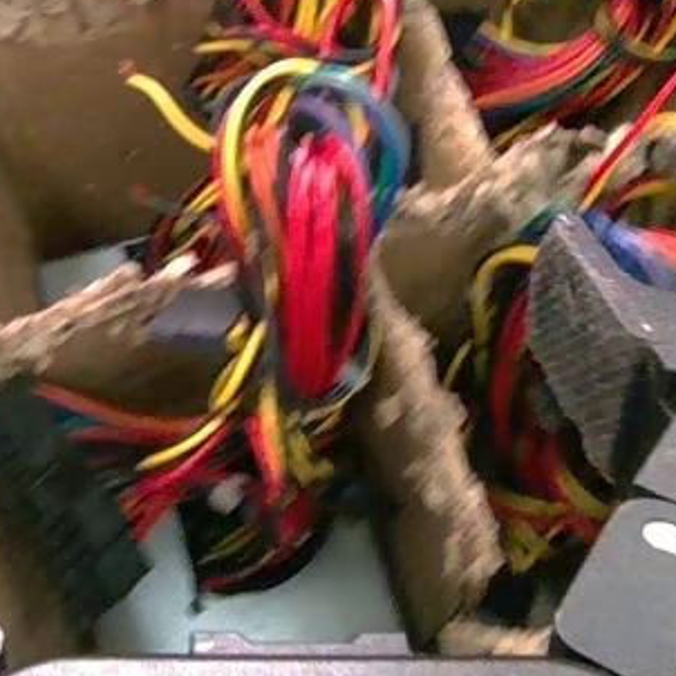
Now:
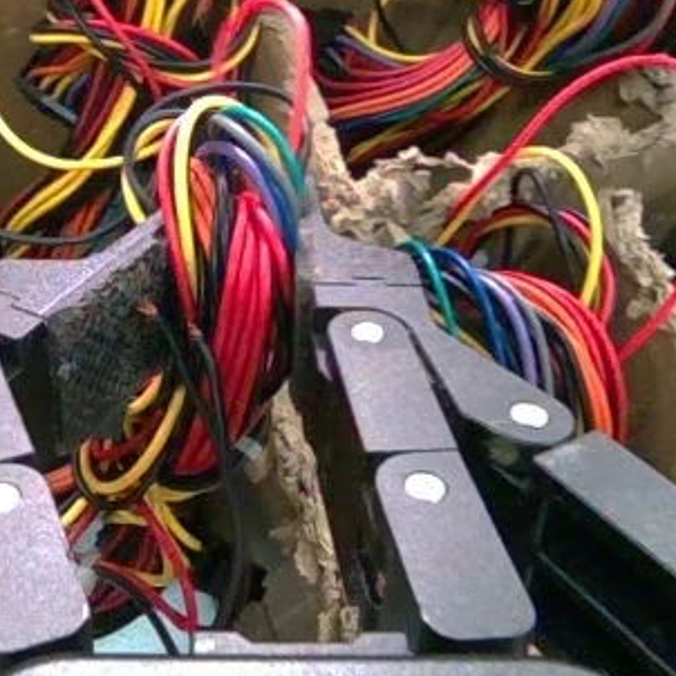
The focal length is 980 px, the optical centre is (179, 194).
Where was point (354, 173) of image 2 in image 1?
[497, 153]
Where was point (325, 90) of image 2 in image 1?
[469, 81]
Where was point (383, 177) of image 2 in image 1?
[522, 154]
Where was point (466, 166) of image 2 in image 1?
[602, 140]
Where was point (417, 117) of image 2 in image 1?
[558, 102]
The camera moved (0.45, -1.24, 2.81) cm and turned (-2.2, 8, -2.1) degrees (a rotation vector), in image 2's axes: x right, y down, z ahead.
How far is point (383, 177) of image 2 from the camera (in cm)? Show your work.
Match in image 1: (522, 154)
Lens distortion: small
With the camera's turn undone = (522, 154) rotated by (2.2, -8, 2.1) degrees = (377, 128)
Parallax in y = 128 − 177 = -49 px
Pixels from centre = 128 − 194 = -66 px
Depth = (focal length × move down − pixels from centre × move ahead) ÷ parallax = (980 × (-1.24) − (-66) × 2.81) ÷ (-49) = (-1215.2 − (-185.46)) ÷ (-49) = -1029.74 ÷ (-49) = 21.0 cm
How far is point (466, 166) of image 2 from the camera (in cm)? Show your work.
Match in image 1: (602, 140)
Lens distortion: small
With the camera's turn undone = (602, 140) rotated by (2.2, -8, 2.1) degrees = (451, 118)
Parallax in y = 118 − 166 = -48 px
Pixels from centre = 118 − 194 = -76 px
Depth = (focal length × move down − pixels from centre × move ahead) ÷ parallax = (980 × (-1.24) − (-76) × 2.81) ÷ (-48) = (-1215.2 − (-213.56)) ÷ (-48) = -1001.64 ÷ (-48) = 20.9 cm
